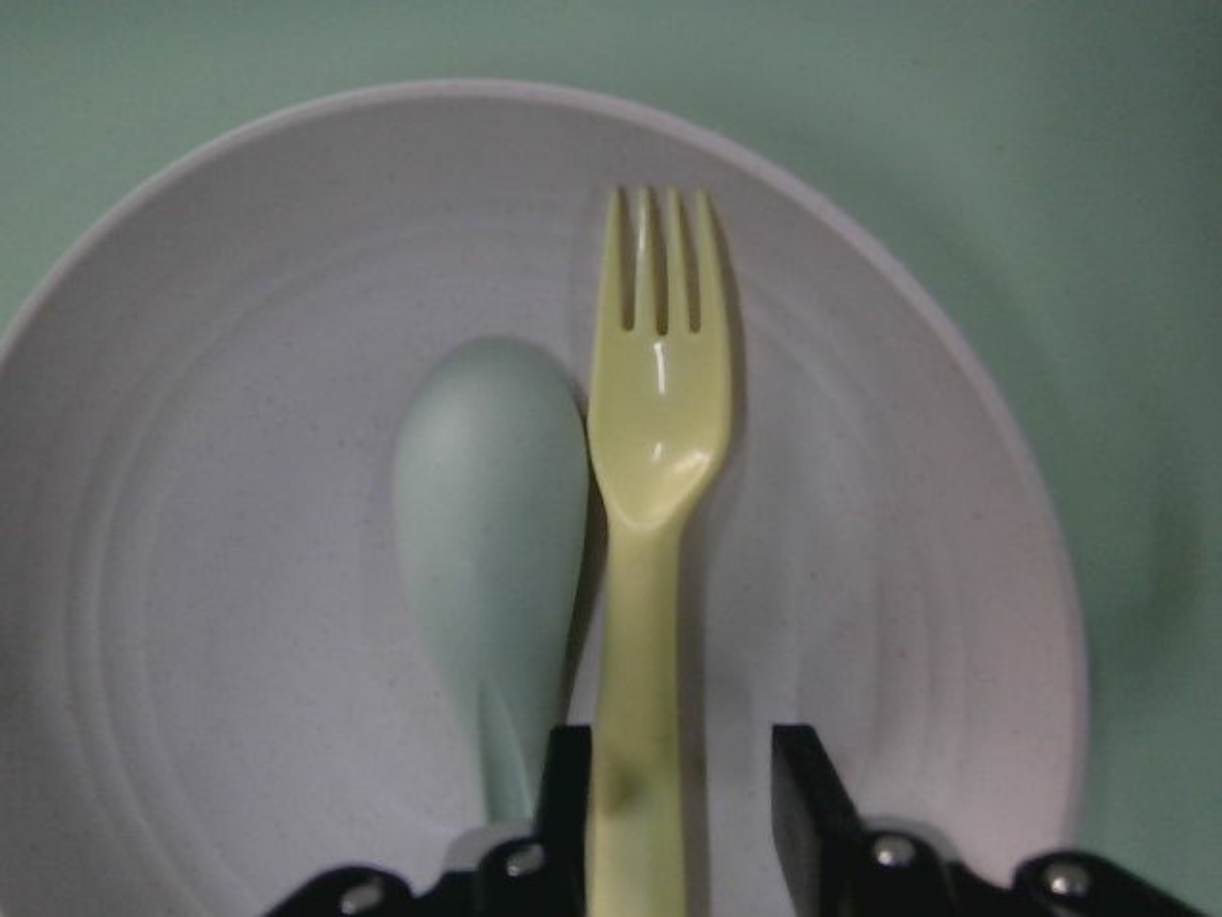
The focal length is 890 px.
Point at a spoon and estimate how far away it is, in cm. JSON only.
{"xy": [489, 459], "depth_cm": 15.1}
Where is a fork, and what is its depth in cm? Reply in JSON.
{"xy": [659, 377], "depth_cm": 15.3}
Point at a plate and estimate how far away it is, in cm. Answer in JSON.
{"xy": [226, 725], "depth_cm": 17.8}
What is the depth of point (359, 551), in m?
0.170
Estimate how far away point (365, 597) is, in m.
0.171
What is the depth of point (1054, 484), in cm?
15.5
